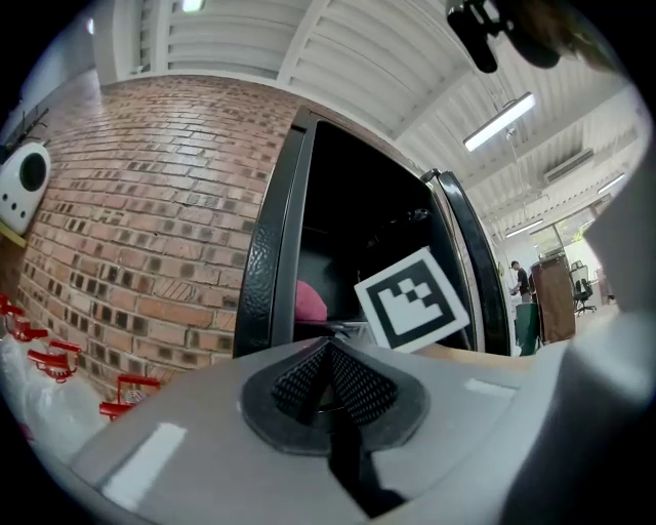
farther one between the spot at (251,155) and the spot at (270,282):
The spot at (251,155).
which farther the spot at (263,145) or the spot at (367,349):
The spot at (263,145).
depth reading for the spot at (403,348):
9.6 centimetres.
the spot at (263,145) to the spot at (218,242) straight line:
55.1 centimetres.
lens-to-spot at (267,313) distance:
8.7 centimetres.
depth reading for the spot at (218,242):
42.3 centimetres.
